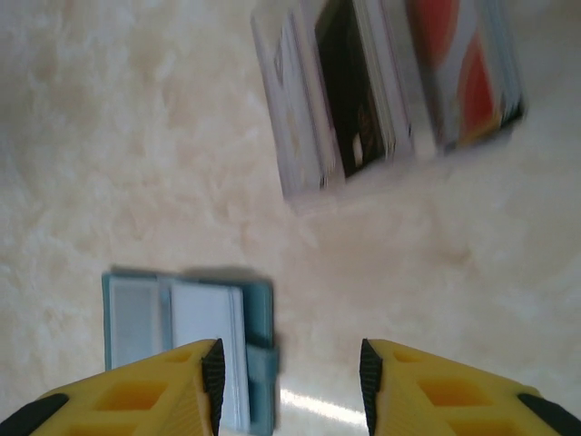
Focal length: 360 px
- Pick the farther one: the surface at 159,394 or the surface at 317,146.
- the surface at 317,146
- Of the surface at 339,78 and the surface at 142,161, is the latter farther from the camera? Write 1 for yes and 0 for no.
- 1
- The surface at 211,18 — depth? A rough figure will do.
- 25 centimeters
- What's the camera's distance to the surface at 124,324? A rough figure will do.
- 28 centimeters
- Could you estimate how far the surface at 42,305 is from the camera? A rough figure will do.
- 35 centimeters
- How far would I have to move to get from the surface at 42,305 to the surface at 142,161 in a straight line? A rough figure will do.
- 19 centimeters
